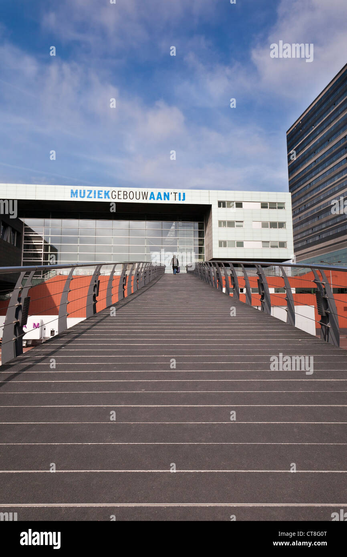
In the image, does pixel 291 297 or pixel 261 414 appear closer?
pixel 261 414

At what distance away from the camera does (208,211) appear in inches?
1406

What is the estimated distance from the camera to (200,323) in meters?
6.63

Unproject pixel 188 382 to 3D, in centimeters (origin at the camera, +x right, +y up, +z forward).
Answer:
(17, -116, 351)

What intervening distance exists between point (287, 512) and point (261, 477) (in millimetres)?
278

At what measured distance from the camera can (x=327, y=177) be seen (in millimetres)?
78000

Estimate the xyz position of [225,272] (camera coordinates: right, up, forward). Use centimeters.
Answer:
(183, 22, 1105)

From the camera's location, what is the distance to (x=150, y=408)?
291 centimetres

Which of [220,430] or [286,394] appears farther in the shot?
[286,394]

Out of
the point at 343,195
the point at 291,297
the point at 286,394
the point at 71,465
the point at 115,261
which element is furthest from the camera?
the point at 343,195

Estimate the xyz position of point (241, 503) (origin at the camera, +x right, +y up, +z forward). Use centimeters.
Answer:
(39, -128, 179)

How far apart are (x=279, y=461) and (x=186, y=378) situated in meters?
1.59

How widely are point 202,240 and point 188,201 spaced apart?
197 inches

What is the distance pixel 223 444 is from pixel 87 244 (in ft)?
109

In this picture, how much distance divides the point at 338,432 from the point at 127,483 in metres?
1.69

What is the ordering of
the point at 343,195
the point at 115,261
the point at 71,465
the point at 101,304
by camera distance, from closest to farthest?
the point at 71,465 < the point at 101,304 < the point at 115,261 < the point at 343,195

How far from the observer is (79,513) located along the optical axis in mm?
1714

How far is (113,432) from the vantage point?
2.50 meters

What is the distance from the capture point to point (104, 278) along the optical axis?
22422 millimetres

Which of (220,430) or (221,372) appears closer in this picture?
(220,430)

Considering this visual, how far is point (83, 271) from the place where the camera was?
24453 millimetres

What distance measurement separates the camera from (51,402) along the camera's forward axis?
9.93ft

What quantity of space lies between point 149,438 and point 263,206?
35.5 meters
